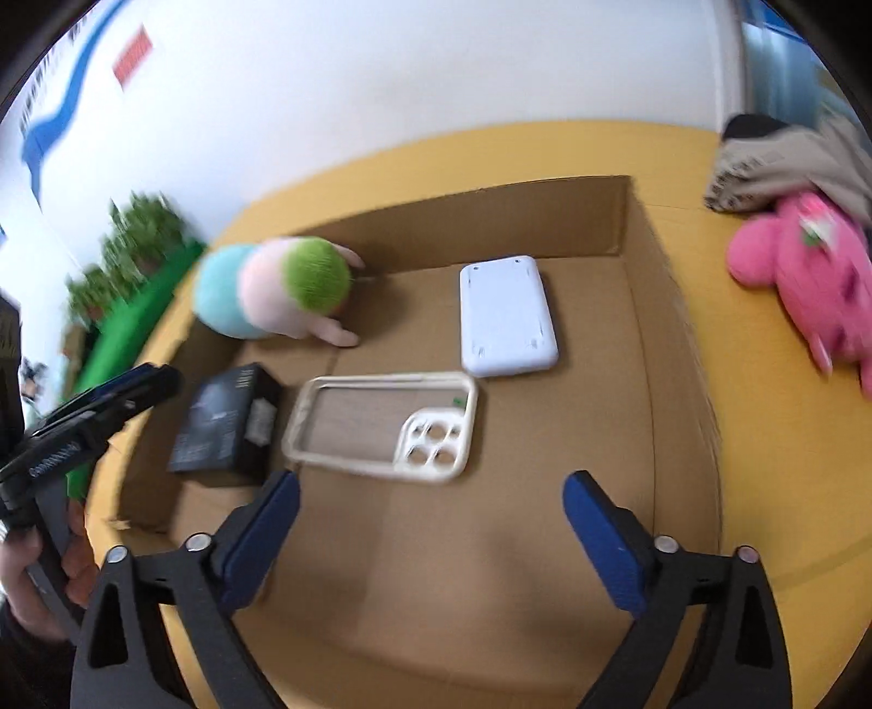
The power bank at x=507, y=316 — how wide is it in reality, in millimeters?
62 mm
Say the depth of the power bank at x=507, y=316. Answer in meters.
0.216 m
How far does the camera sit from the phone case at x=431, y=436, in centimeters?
21.3 cm
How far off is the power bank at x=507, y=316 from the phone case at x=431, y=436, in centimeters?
9.3 cm
